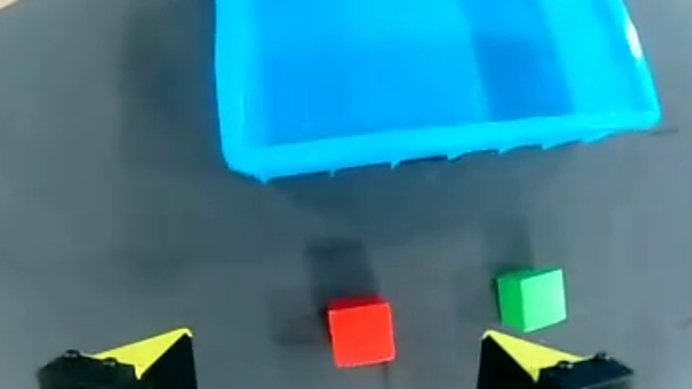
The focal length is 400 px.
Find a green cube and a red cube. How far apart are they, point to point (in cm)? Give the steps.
Green cube: at (533, 297), depth ≈ 18.7 cm
Red cube: at (363, 331), depth ≈ 18.1 cm
Offset across the image ≈ 9.2 cm
Depth offset = 18.7 - 18.1 = 0.6 cm
Straight-line distance = sqrt(offset across the image^2 + depth offset^2) = sqrt(9.2^2 + 0.6^2) = 9.2 cm
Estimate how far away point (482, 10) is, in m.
0.237
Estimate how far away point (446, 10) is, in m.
0.235
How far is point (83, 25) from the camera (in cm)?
23.0
